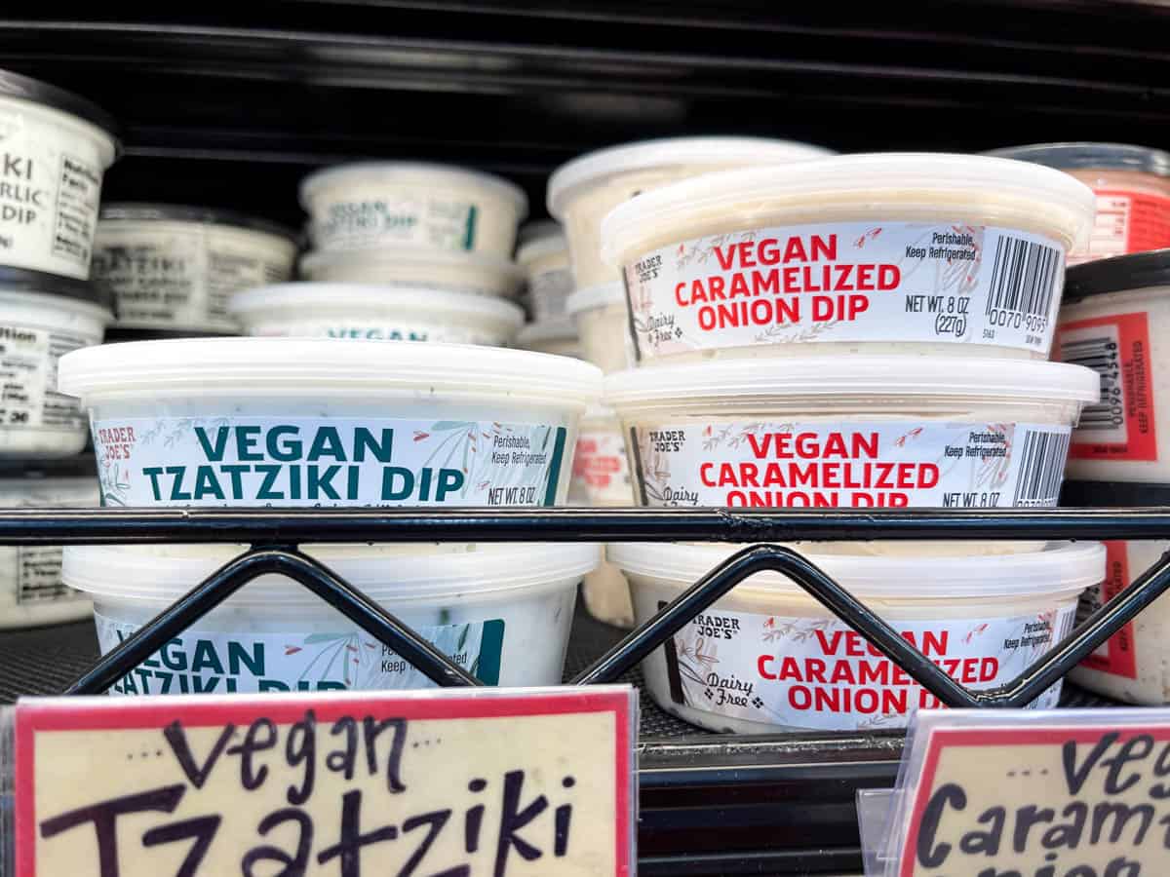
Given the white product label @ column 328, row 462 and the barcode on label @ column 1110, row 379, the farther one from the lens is the barcode on label.
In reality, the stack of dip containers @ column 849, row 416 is 0.11 meters wide.
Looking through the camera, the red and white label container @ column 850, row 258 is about 0.28 meters away.
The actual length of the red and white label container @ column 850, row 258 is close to 0.11 meters.
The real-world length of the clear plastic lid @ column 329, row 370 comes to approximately 0.12 meters.
